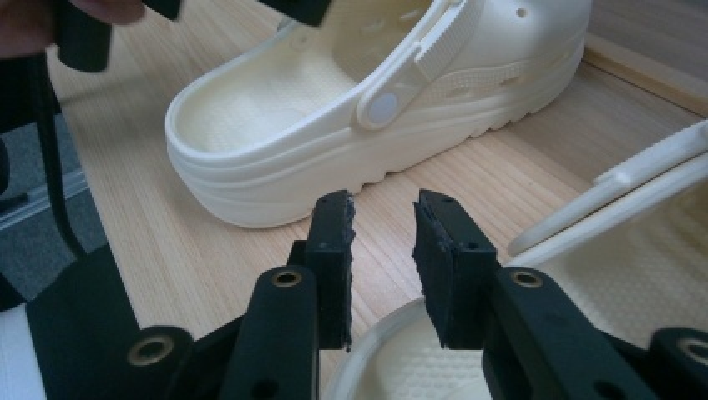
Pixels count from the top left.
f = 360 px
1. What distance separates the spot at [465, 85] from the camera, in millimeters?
188mm
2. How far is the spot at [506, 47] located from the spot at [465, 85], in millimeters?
27mm
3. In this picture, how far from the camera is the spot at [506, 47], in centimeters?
18.3cm
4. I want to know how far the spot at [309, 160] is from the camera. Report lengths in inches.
6.7in
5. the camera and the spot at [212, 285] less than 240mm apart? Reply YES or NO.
YES
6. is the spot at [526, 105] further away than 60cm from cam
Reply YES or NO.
NO
